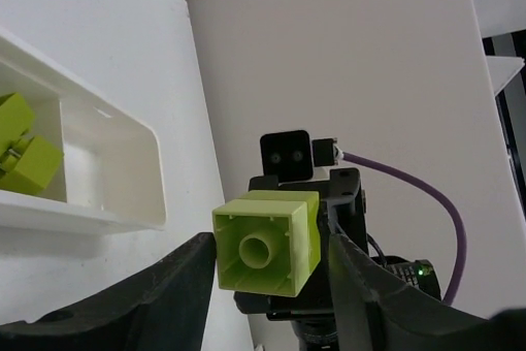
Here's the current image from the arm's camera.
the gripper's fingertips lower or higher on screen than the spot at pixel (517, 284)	higher
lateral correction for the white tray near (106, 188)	left
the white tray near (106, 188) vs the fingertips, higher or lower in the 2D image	higher
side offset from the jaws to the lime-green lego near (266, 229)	0.4 cm to the left
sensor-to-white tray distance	37.5 cm
